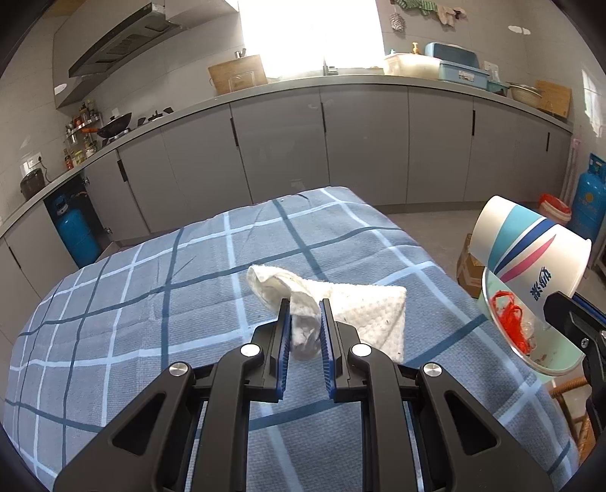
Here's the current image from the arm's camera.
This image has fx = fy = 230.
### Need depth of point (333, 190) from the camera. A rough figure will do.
about 49 centimetres

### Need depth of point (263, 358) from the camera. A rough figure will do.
about 8 centimetres

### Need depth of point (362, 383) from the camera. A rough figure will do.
about 7 centimetres

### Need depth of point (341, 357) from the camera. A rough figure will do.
about 8 centimetres

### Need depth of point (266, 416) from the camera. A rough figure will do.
about 16 centimetres

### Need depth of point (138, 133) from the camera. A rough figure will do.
about 96 centimetres

